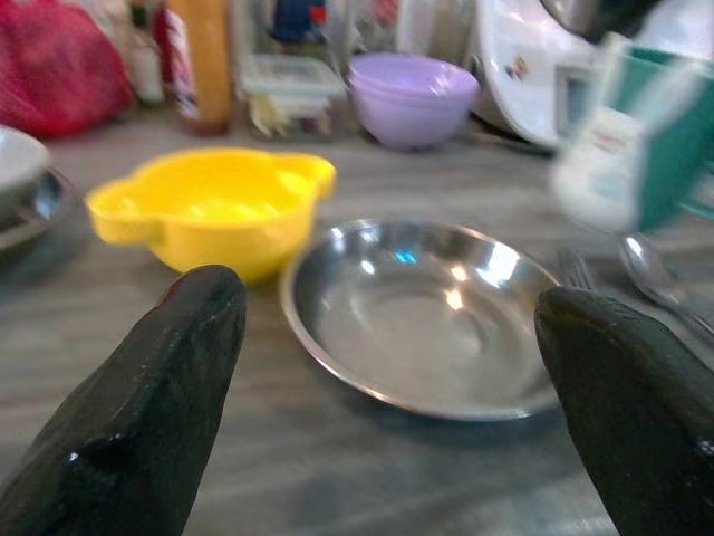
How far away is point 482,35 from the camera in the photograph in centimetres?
52.7

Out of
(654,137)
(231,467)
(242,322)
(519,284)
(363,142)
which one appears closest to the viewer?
(242,322)

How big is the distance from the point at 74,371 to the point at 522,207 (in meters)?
0.368

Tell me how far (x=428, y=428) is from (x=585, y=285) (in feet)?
0.583

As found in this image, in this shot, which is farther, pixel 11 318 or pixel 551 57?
pixel 551 57

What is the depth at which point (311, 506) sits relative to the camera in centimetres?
17.0

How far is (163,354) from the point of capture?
0.065 metres

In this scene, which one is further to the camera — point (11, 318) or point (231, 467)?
point (11, 318)

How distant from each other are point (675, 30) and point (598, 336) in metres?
0.661

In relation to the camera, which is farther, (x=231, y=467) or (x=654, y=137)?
(x=654, y=137)

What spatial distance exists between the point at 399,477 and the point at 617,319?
0.135 m

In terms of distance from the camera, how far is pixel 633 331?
0.239 feet

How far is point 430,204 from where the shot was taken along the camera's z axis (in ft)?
1.314

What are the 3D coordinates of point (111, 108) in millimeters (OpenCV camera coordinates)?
(-255, -161, 459)

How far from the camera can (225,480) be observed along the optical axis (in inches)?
6.84

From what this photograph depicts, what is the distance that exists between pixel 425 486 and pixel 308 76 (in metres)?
0.435

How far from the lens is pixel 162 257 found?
0.248 meters

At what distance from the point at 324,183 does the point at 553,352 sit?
20.9 cm

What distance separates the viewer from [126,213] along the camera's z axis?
24.2cm

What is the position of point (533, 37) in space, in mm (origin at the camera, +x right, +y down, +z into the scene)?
(204, -270, 528)

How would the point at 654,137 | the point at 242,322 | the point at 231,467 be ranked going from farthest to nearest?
the point at 654,137 → the point at 231,467 → the point at 242,322

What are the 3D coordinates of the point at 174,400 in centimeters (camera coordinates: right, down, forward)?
(-2.7, 1.9, 6.5)

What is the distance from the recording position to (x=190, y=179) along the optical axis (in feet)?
0.947
